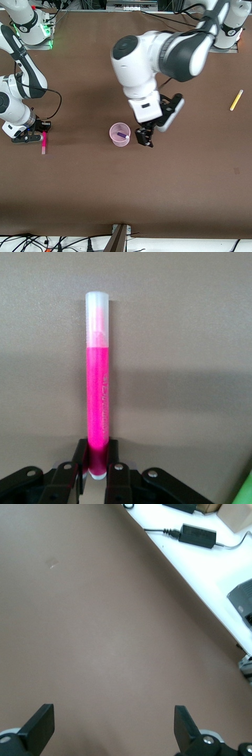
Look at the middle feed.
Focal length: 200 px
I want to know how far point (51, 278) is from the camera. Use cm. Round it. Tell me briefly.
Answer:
Point (51, 278) appears at a camera distance of 14 cm.
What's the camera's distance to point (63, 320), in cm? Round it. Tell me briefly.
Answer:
Point (63, 320) lies at roughly 15 cm from the camera.
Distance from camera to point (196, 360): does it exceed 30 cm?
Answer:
Nope
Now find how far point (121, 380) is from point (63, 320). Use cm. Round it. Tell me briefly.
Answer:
Measured in 3D, the distance from point (63, 320) to point (121, 380) is 6 cm.
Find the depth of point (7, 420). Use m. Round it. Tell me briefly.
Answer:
Measured from the camera, point (7, 420) is 0.16 m away.
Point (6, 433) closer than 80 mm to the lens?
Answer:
Nope
